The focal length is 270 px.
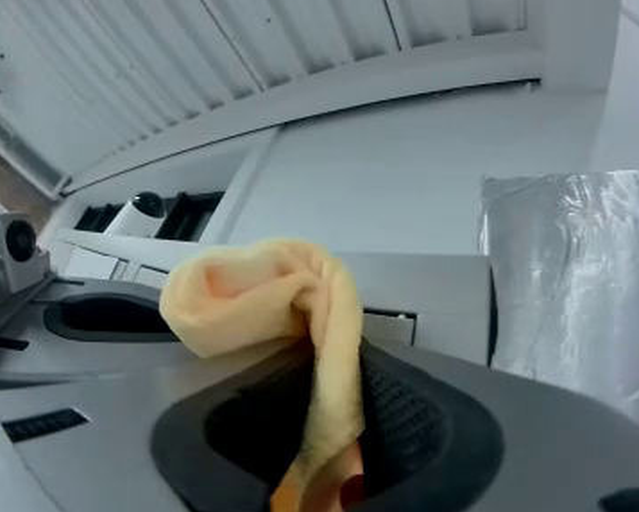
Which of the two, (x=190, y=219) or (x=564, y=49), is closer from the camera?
(x=564, y=49)

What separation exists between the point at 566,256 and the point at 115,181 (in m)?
3.101

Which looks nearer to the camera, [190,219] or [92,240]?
[92,240]

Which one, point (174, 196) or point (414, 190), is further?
point (174, 196)

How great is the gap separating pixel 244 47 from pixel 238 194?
0.732 m

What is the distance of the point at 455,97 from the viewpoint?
791 millimetres

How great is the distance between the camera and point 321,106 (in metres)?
1.041

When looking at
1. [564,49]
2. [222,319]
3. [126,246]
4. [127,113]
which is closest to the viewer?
[222,319]

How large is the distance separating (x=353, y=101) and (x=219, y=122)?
2.744ft

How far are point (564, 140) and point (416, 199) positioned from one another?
0.467 meters

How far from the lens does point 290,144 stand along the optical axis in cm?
109.9

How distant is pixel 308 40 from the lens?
37.01 inches

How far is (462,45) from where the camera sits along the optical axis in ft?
2.380

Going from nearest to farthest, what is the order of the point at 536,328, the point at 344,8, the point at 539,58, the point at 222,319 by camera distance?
the point at 222,319 < the point at 536,328 < the point at 539,58 < the point at 344,8

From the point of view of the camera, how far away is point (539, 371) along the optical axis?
0.137 metres

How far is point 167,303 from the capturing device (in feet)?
0.289

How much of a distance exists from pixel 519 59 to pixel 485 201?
0.865 metres

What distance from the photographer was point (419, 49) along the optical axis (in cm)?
82.4

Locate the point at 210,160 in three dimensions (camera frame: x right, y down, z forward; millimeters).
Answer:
(-645, -539, 1459)

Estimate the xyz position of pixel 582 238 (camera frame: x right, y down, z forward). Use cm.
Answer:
(19.1, -0.3, 15.1)

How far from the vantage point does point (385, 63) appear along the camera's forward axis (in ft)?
2.874

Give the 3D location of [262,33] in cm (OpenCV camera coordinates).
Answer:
(-27.2, -97.6, 94.6)

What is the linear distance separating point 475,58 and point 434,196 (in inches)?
21.30
